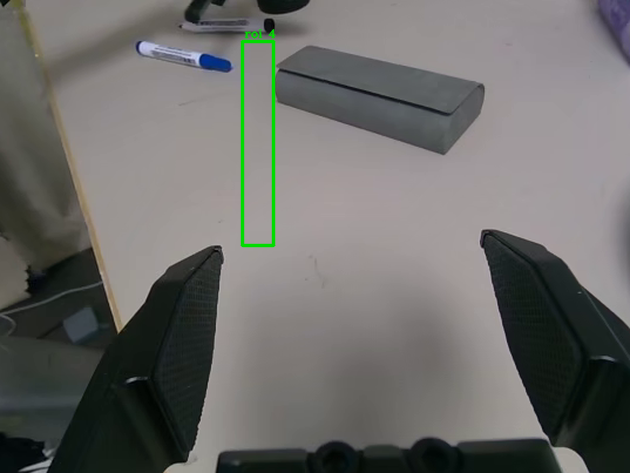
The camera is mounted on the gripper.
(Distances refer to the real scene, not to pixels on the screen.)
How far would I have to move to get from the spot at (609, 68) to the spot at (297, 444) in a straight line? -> 36.4 centimetres
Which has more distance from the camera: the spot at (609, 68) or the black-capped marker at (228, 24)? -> The black-capped marker at (228, 24)
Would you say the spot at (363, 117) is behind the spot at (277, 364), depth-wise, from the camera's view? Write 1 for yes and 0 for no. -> 1
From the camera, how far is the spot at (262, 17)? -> 50.1 centimetres
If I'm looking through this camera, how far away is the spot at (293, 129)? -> 35.0 centimetres
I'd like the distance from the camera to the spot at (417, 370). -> 21.7 centimetres
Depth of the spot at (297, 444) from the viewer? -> 20.2 centimetres
